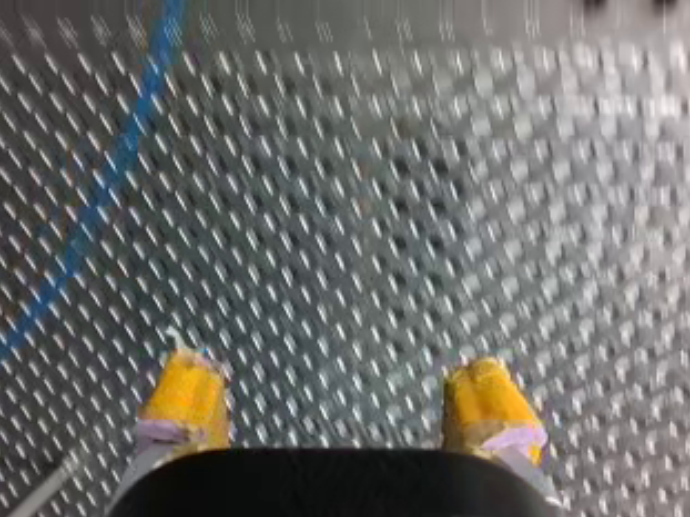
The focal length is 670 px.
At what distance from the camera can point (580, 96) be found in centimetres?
32.5

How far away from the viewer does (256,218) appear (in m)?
0.370

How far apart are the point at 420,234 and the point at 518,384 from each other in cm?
10.0

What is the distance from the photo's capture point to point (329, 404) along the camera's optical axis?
394 mm

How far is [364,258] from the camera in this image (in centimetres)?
36.6

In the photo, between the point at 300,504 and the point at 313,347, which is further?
the point at 313,347

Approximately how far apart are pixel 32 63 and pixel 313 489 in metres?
0.358

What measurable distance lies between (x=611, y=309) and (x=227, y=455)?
0.303m

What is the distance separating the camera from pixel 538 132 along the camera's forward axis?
0.332 metres

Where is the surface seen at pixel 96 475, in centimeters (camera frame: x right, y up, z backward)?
(-16.5, -14.5, -43.7)

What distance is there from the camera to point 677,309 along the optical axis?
13.57 inches

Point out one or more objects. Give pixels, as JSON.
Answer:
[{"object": "thin blue cable", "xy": [76, 249]}]

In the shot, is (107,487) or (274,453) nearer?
(274,453)

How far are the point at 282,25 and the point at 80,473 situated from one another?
1.030 feet

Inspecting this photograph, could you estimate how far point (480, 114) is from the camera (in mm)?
335

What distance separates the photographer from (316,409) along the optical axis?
396mm

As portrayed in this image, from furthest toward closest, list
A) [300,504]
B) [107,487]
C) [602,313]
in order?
1. [107,487]
2. [602,313]
3. [300,504]

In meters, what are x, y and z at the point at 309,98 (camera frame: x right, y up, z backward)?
(-0.018, 0.082, -0.347)
